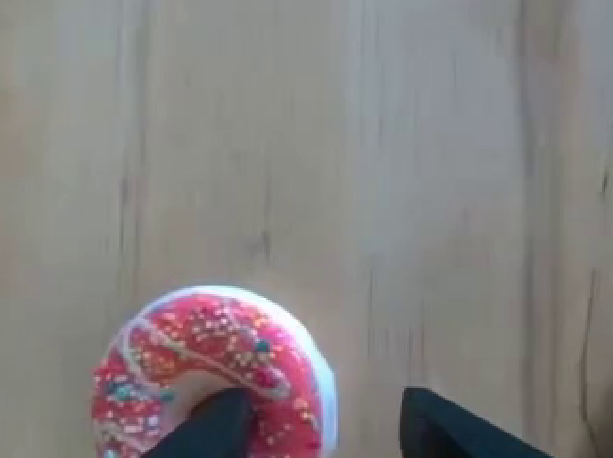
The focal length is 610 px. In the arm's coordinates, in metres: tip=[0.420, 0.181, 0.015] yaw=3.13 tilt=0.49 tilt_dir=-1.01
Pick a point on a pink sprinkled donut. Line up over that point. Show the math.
Pink sprinkled donut: pixel (289, 415)
Going straight down, the gripper lands at: (336, 410)
Error right in the image ≈ -0.008 m
Error up in the image ≈ -0.001 m
Image right, in the arm's axes = (cos(yaw), sin(yaw)) = (cos(3.13), sin(3.13)) = (-1.000, 0.012)
Image up, in the arm's axes = (-sin(yaw), cos(yaw)) = (-0.012, -1.000)
Move = error right × image right + error up × image up = -0.008 × (-1.000, 0.012) + (-0.001) × (-0.012, -1.000) = (0.008, 0.001) m
Goal = tip + move = (0.420, 0.181) + (0.008, 0.001) = (0.428, 0.182) m
Length of the move = √(0.008² + 0.001²) = 0.008 m
Lined up to begin with (within 0.02 m)? 0.008 < 0.02, so yes
